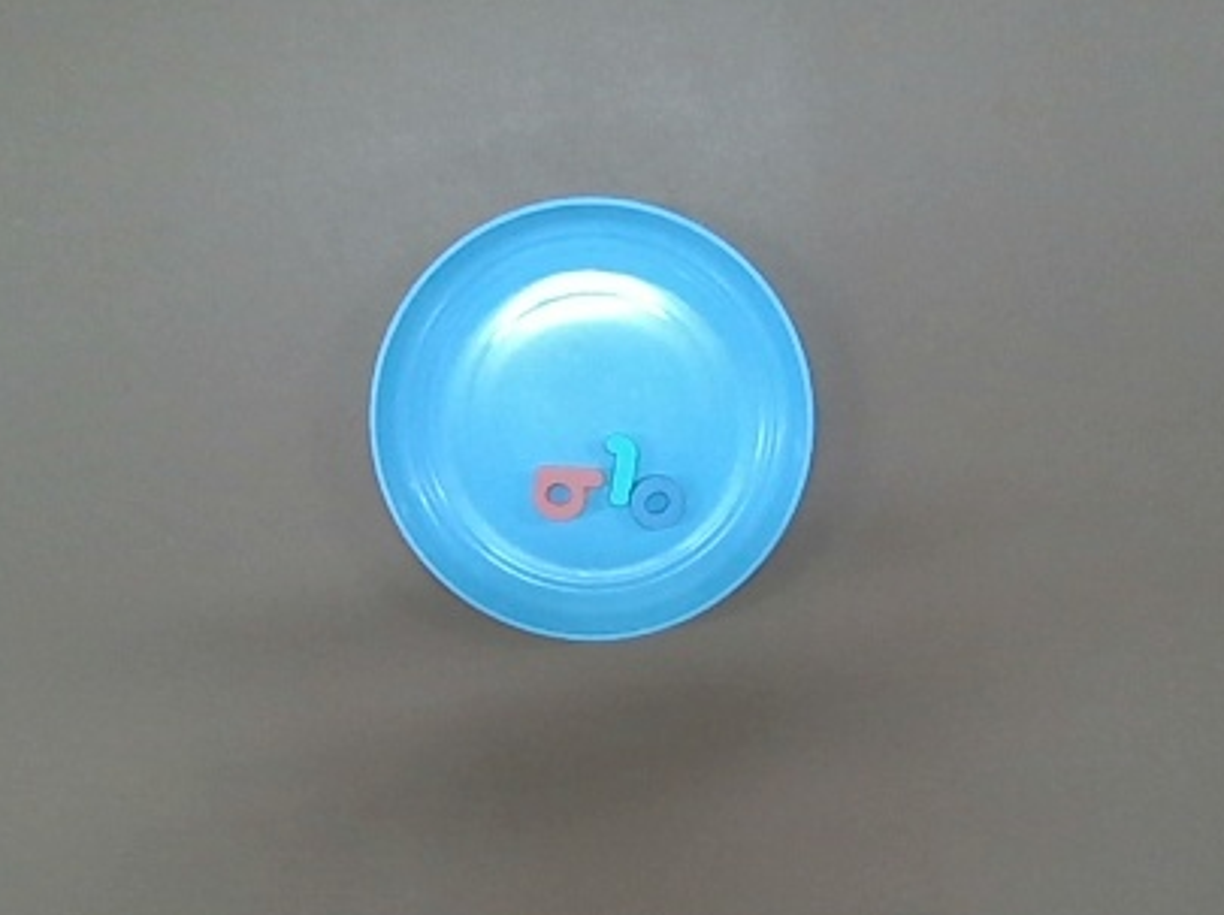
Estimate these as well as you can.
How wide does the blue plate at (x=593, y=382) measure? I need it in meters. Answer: Maybe 0.196 m.
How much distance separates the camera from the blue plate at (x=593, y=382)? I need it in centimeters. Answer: Close to 53.8 cm.
